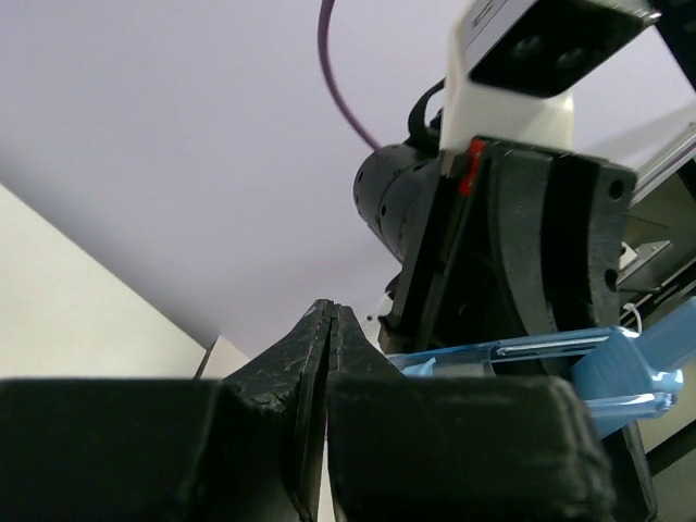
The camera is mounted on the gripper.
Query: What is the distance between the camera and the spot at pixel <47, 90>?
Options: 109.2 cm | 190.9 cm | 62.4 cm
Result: 62.4 cm
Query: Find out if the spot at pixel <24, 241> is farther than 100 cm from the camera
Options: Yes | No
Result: No
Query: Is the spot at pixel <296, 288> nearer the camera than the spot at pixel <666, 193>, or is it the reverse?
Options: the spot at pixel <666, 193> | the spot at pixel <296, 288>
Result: the spot at pixel <296, 288>
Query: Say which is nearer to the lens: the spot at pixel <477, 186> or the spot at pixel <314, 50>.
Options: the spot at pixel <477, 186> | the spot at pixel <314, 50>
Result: the spot at pixel <477, 186>
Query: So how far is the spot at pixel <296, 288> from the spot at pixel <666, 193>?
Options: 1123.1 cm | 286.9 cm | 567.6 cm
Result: 286.9 cm
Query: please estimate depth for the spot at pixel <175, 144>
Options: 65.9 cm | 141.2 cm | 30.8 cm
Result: 65.9 cm
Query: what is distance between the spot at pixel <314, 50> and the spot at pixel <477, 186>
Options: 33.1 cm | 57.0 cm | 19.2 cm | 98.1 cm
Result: 57.0 cm
